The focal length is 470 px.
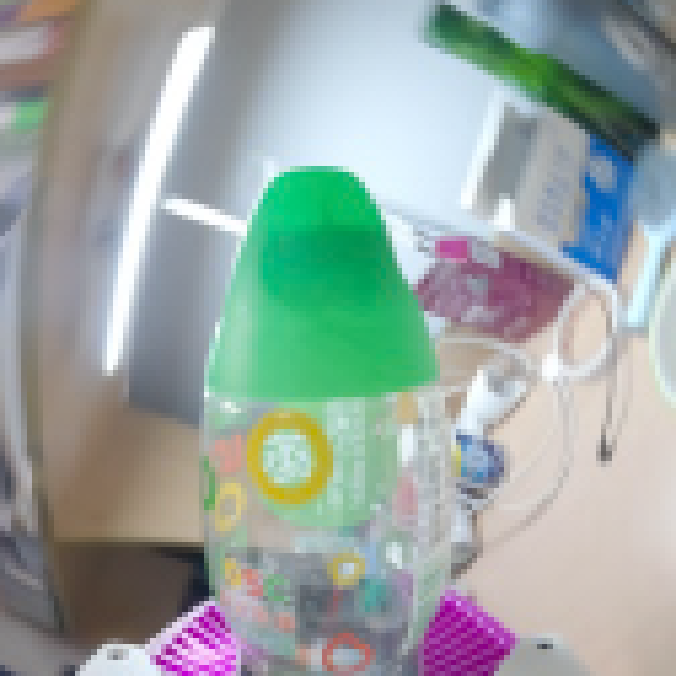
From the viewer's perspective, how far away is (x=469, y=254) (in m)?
0.427

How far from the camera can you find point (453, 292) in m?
0.466

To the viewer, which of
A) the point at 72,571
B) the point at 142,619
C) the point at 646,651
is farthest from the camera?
the point at 142,619

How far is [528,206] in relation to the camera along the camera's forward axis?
0.364 metres

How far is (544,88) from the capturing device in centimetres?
36.2

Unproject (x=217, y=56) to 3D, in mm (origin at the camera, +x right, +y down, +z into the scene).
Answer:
(-157, -382, 530)

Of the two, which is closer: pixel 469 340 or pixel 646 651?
pixel 646 651

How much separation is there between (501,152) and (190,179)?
0.428m

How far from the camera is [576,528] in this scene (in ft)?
1.069

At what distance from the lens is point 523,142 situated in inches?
14.35

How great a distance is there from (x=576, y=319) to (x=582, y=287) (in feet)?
0.110

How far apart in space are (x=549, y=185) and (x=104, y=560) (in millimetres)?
921

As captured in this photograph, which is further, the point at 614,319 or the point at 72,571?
the point at 72,571

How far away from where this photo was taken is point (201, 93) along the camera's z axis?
1.821 feet

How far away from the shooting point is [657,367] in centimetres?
20.4

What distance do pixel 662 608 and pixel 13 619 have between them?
3.196 ft

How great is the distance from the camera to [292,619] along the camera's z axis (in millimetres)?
75

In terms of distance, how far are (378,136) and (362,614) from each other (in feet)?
1.961

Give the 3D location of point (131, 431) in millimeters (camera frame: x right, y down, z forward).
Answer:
(-292, 127, 608)

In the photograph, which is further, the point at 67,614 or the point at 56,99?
the point at 67,614

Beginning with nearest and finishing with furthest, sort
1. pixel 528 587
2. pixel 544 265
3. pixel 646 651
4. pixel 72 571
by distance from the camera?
pixel 646 651, pixel 528 587, pixel 544 265, pixel 72 571

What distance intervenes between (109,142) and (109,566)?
79.8 centimetres

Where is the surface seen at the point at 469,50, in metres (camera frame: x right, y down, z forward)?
(0.118, -0.266, 0.357)
